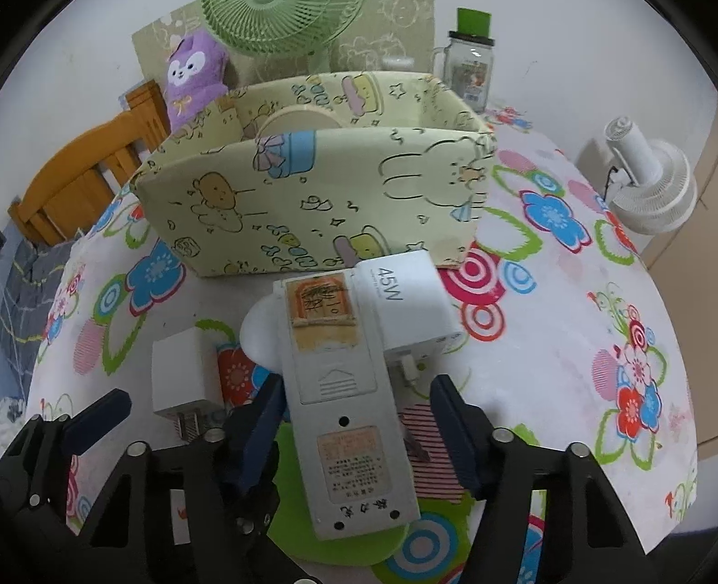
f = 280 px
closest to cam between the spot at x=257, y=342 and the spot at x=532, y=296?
The spot at x=257, y=342.

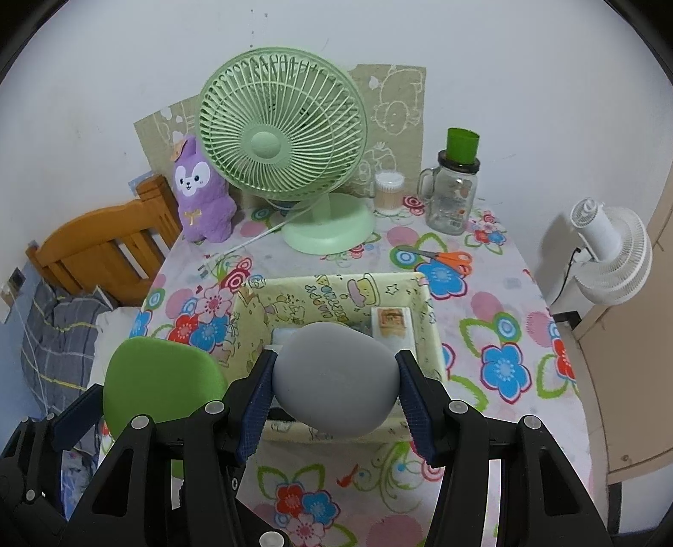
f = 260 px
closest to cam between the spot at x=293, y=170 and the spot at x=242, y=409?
The spot at x=242, y=409.

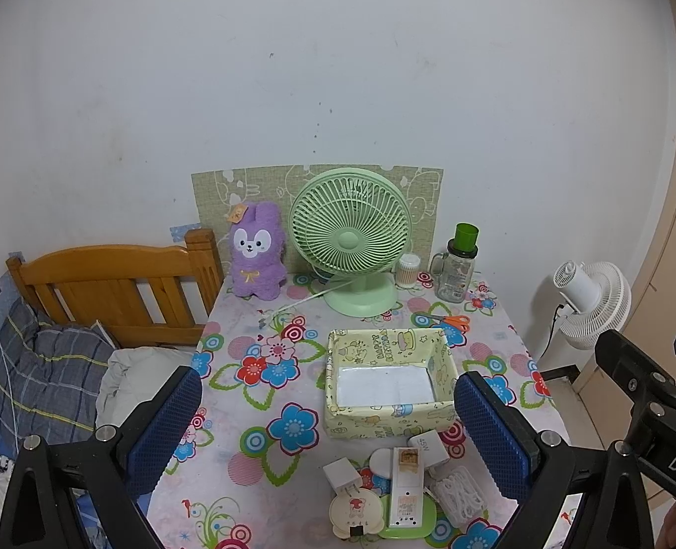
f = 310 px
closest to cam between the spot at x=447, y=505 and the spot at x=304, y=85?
The spot at x=447, y=505.

